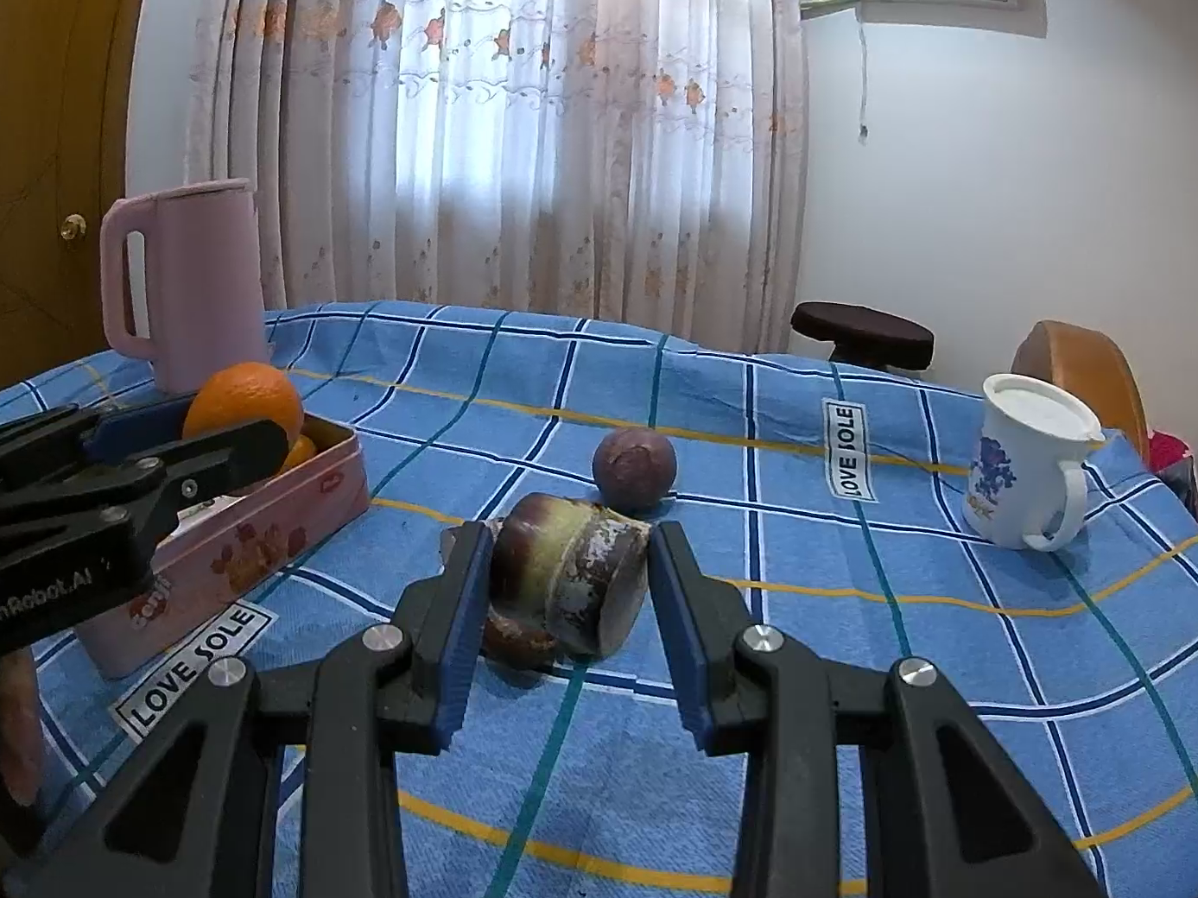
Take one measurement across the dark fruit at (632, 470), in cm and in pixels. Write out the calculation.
Physical size ≈ 4.9 cm
Edges: (592, 470), (676, 470)
Size in the image = 676 − 592 = 84 px
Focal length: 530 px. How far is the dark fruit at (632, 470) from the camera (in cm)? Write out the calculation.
Depth = focal length × physical size ÷ size in the image = 530 × 4.9 ÷ 84 = 30.9 cm
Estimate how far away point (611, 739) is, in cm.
16.5
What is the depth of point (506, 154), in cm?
130.0
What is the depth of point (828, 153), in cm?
211.4
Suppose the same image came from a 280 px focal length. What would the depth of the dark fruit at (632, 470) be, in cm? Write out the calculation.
Depth = focal length × physical size ÷ size in the image = 280 × 4.9 ÷ 84 = 16.3 cm
